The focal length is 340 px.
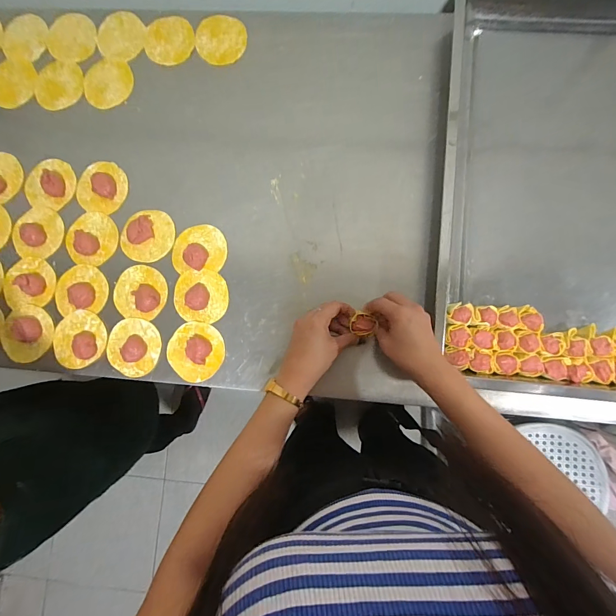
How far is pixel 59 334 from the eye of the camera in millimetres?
511

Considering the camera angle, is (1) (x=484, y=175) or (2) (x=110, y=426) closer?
(1) (x=484, y=175)

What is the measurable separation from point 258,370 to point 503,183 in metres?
0.450

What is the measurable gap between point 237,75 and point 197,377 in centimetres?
48.0

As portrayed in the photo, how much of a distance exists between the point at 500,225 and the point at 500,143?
13.6 centimetres

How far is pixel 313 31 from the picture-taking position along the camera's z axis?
0.550 m

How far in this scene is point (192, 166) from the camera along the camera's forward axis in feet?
1.799

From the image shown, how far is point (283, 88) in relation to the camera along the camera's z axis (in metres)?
0.555

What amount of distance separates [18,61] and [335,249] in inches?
24.15

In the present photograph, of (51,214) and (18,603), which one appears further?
(18,603)

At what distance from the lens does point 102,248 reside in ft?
1.732

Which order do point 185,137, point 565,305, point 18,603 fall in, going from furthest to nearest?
point 18,603 > point 185,137 > point 565,305

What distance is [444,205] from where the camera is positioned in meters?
0.470

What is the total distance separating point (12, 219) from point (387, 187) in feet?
1.935

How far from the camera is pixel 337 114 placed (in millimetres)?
556

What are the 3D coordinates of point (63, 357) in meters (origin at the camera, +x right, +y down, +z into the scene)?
(-0.369, 0.074, 0.511)

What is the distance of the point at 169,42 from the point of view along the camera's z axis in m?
0.568

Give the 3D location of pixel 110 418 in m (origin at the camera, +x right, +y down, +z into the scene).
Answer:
(-0.373, 0.208, 0.636)

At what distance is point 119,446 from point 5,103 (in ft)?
2.027

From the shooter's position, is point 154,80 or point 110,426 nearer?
point 154,80

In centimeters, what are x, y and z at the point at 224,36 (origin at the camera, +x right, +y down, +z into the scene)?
(-13.6, -43.7, 56.6)

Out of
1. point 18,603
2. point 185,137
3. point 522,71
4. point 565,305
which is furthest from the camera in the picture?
point 18,603

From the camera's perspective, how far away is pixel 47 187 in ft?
1.736
